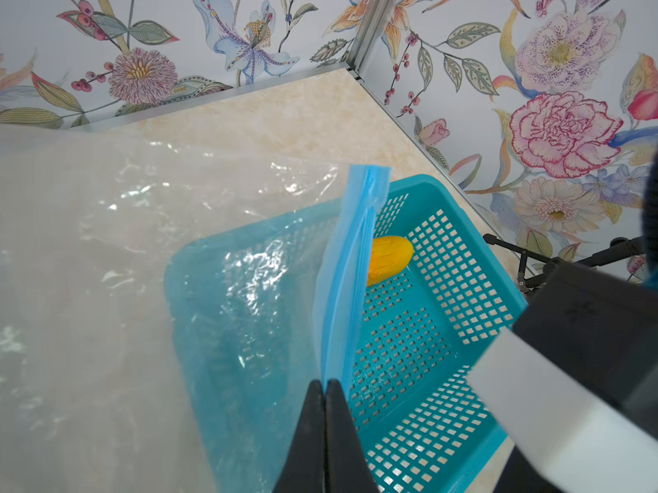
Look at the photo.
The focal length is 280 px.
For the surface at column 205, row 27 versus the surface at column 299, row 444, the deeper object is the surface at column 205, row 27.
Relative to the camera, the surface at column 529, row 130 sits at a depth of 50.2 centimetres.
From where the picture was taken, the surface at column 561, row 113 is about 46.1 centimetres away.
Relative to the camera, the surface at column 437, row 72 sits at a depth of 56.5 centimetres.
